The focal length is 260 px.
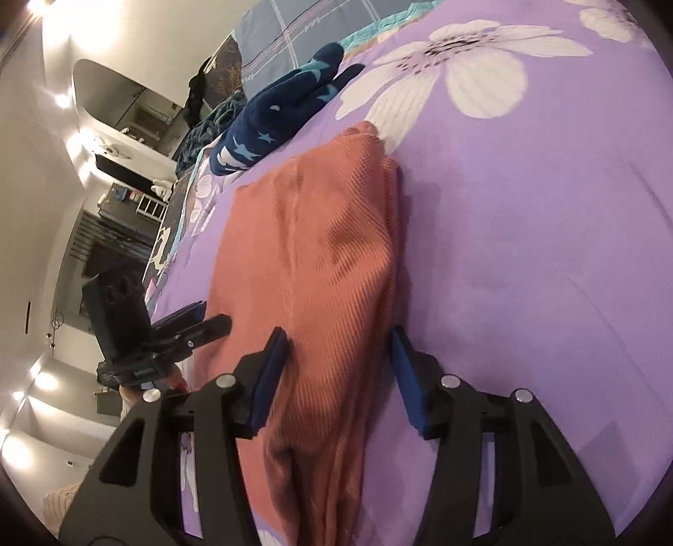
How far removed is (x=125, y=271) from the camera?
0.196 metres

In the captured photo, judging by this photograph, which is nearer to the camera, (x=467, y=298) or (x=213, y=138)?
(x=467, y=298)

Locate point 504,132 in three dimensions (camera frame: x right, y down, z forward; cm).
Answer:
(7.6, -6.0, 8.6)

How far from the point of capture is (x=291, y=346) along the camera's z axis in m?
0.110

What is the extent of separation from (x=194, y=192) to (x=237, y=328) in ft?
2.453

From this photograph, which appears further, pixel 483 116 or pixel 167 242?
pixel 167 242

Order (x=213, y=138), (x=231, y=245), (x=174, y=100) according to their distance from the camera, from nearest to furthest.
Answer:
(x=231, y=245) → (x=213, y=138) → (x=174, y=100)

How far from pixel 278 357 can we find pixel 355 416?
0.040 meters

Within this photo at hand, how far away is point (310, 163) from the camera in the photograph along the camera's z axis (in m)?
0.161

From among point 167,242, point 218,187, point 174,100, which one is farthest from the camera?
point 174,100

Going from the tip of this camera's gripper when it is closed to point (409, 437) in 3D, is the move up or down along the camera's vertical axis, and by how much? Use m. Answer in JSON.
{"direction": "down", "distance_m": 0.028}

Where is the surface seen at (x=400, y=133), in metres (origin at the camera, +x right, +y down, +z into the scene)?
(0.038, -0.080, 0.137)

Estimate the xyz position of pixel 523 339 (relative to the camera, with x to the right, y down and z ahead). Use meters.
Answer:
(0.058, 0.023, 0.063)

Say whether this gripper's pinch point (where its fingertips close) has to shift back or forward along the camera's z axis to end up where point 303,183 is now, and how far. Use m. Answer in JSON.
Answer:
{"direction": "forward", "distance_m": 0.033}

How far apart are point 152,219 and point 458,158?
4801 mm

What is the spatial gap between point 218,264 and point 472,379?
9.23 inches

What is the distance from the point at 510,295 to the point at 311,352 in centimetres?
7.9

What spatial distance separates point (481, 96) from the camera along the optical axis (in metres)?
0.100

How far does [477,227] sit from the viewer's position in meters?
0.087

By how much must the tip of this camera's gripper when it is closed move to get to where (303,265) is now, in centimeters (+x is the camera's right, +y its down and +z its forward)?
(-1.7, -3.7, 0.0)

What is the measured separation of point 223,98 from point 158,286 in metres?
0.986

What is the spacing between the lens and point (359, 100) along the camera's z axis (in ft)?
0.636

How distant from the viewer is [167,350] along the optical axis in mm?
162

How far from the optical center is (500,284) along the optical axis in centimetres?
7.5

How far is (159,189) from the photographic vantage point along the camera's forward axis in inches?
104.70

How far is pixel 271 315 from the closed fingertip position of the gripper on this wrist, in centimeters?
4.6

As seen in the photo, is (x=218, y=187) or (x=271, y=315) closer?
(x=271, y=315)
